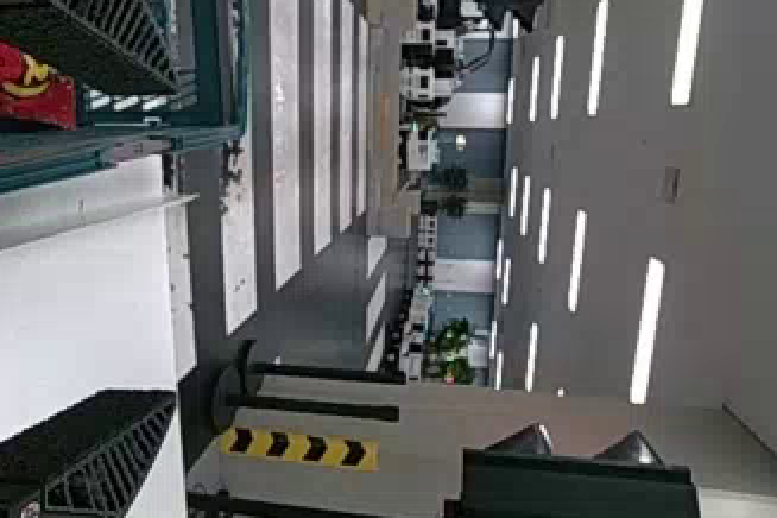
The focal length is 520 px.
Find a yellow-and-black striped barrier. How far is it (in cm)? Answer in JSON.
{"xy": [302, 450], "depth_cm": 247.5}
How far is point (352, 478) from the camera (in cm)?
249.3
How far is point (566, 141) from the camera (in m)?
7.175
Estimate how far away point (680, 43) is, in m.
3.657
